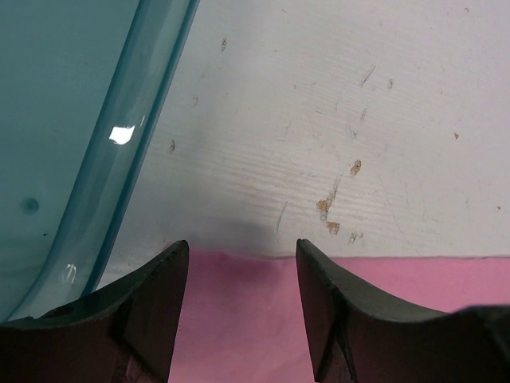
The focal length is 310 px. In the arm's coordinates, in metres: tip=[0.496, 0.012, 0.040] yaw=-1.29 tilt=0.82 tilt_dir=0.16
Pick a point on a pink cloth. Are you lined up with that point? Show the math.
Pink cloth: pixel (241, 334)
Where the gripper would land if lowered straight down: (238, 235)
Error right in the picture ≈ 0.002 m
Error up in the picture ≈ -0.058 m
Picture right, in the arm's axes = (cos(yaw), sin(yaw)) = (cos(-1.29), sin(-1.29)) = (0.277, -0.961)
Picture up, in the arm's axes = (-sin(yaw), cos(yaw)) = (0.961, 0.277)
Move = error right × picture right + error up × picture up = 0.002 × (0.277, -0.961) + (-0.058) × (0.961, 0.277) = (-0.055, -0.018) m
Target = tip + move = (0.496, 0.012) + (-0.055, -0.018) = (0.441, -0.006) m
Length of the move = √((-0.055)² + (-0.018)²) = 0.058 m
Lined up (within 0.02 m)? 0.058 ≥ 0.02, so no
